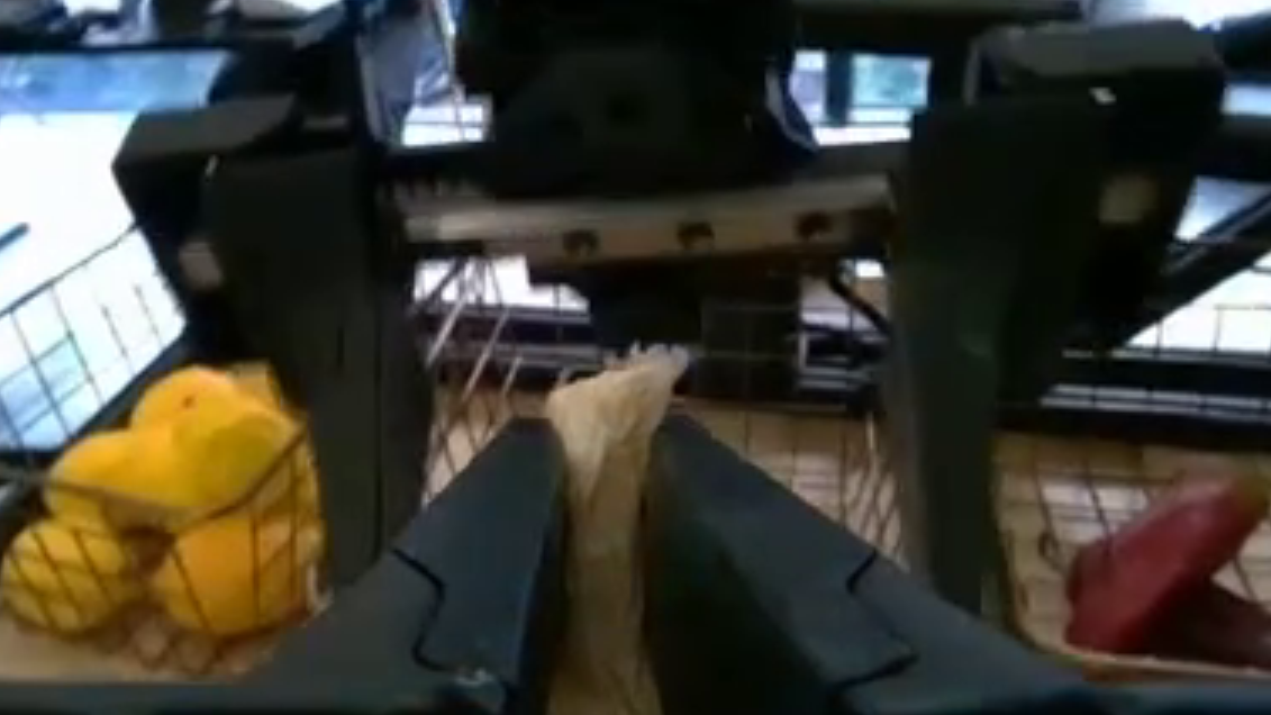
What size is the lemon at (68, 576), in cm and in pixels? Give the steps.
Real size ≈ 6.4 cm
Endpoints: (1, 576), (136, 576)
Apparent size = 136 − 1 = 135 px
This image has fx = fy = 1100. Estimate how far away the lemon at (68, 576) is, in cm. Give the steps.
Depth = focal length × real size ÷ apparent size = 1100 × 6.4 ÷ 135 = 52.1 cm
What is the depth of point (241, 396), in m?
0.52
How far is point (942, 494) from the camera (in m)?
0.14
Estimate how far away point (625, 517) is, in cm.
10.4
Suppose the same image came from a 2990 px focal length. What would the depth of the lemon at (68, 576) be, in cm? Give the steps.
Depth = focal length × real size ÷ apparent size = 2990 × 6.4 ÷ 135 = 141.7 cm
